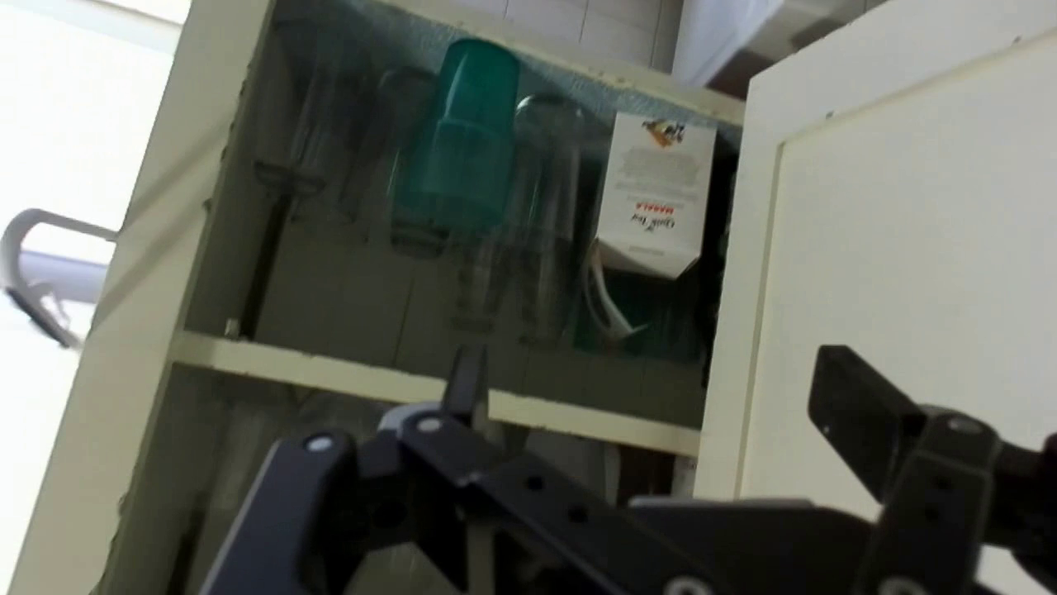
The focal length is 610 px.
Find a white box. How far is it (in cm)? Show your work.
Location: (656, 193)
Endpoints: (643, 272), (669, 121)
Size in the image = √((669 - 643)² + (272 - 121)²) = 153 px
True size ≈ 14.3 cm
Distance = focal length · true size / size in the image = 610 · 14.3 / 153 = 57.0 cm
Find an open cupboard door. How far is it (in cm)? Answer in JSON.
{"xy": [908, 273], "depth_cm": 34.8}
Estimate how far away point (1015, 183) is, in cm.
30.4
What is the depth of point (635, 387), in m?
0.792
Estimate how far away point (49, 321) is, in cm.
33.1
